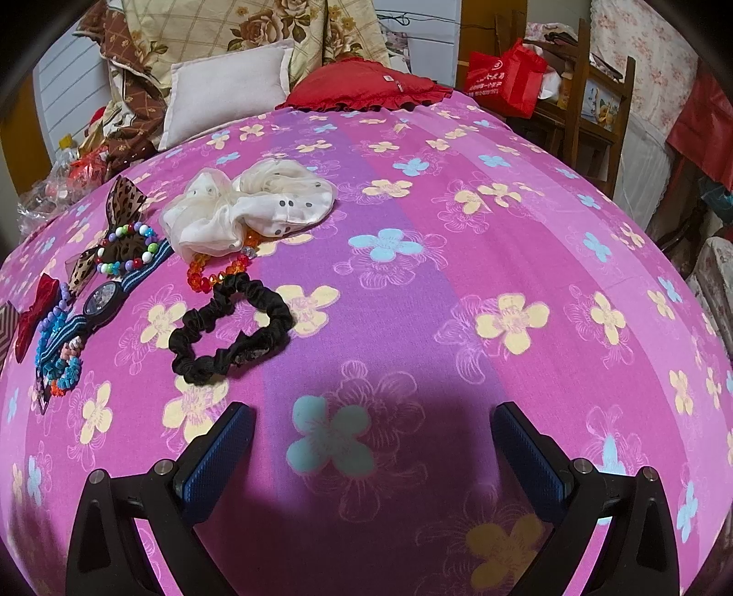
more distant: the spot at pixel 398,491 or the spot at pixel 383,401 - the spot at pixel 383,401
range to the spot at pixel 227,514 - 9 cm
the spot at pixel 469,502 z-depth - 9 cm
